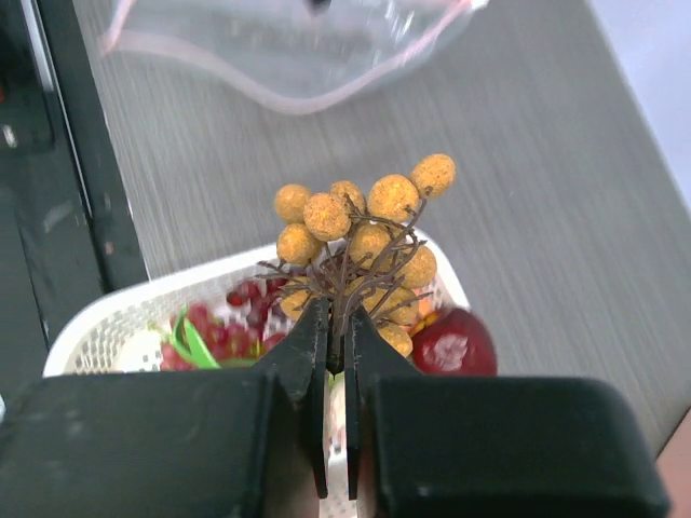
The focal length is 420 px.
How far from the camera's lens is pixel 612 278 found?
1.775 ft

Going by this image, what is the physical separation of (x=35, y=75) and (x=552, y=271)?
63.0 cm

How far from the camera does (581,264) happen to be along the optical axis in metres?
0.536

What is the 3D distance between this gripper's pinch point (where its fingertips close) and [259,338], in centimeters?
27.9

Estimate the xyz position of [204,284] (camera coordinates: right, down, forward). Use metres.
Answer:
(-0.125, 0.023, 0.371)

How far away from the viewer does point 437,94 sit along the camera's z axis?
1.801ft

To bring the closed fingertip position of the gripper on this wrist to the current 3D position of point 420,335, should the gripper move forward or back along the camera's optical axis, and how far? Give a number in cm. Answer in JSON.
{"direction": "forward", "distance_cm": 19.6}

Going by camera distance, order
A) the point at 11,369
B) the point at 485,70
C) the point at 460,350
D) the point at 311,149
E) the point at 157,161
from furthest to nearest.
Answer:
the point at 485,70 → the point at 311,149 → the point at 157,161 → the point at 11,369 → the point at 460,350

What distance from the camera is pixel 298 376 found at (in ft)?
0.263

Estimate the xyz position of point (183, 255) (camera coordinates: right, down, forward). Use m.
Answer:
(-0.173, -0.003, 0.444)

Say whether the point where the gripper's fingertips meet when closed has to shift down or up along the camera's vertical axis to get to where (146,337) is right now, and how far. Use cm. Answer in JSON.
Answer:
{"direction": "down", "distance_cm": 5.9}

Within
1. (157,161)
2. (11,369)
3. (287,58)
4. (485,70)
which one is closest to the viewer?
(287,58)

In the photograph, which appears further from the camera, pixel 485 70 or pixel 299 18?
pixel 485 70

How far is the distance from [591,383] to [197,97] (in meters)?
0.528

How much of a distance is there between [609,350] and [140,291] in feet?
1.741

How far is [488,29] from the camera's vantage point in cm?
58.8

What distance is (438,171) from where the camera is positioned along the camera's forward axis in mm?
198

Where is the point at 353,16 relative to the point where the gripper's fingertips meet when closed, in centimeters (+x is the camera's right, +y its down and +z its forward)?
(0.7, -17.3, 12.0)

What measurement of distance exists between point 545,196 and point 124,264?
50.9 cm

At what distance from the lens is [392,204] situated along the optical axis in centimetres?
20.1

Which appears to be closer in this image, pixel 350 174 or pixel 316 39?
pixel 316 39

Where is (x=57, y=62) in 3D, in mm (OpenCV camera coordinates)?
(-323, -219, 466)

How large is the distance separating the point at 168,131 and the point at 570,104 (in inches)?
20.93

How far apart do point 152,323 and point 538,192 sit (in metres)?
0.481

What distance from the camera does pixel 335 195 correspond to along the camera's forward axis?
0.688 feet

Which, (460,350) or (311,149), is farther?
(311,149)

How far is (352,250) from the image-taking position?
20.6 cm
